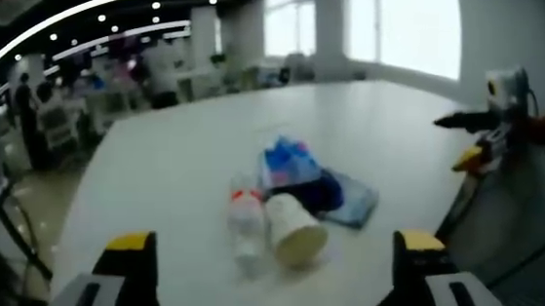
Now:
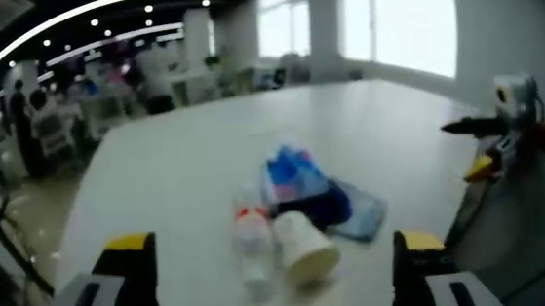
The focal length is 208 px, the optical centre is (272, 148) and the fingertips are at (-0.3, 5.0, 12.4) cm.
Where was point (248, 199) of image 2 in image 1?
[244, 183]
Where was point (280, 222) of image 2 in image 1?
[271, 204]
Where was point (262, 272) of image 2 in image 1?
[253, 249]
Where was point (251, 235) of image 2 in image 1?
[245, 215]
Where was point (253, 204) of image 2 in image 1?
[248, 187]
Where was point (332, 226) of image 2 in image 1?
[324, 212]
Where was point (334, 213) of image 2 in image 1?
[326, 200]
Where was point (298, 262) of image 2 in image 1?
[286, 239]
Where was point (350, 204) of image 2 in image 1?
[342, 192]
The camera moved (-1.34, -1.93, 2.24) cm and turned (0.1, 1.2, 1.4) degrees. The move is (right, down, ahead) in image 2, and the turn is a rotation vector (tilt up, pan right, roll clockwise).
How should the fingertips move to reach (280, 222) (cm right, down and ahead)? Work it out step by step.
Match in image 1: (271, 204)
Lens distortion: too large to triangulate
Estimated depth ≈ 25.4 cm
Right of the camera ≈ 1.0 cm
Down from the camera ≈ 9.5 cm
From the fingertips = (right, down, depth) − fingertips = (1.0, 9.5, 25.4) − (-0.3, 5.0, 12.4) = (1.3, 4.5, 13.0) cm
Between the fingers? no
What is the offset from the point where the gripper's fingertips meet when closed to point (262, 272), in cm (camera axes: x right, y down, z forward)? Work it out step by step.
Match in image 1: (253, 249)
Lens distortion: too large to triangulate
Estimated depth ≈ 21.0 cm
Right of the camera ≈ -1.2 cm
Down from the camera ≈ 14.4 cm
From the fingertips = (right, down, depth) − fingertips = (-1.2, 14.4, 21.0) − (-0.3, 5.0, 12.4) = (-0.9, 9.4, 8.6) cm
Between the fingers? no
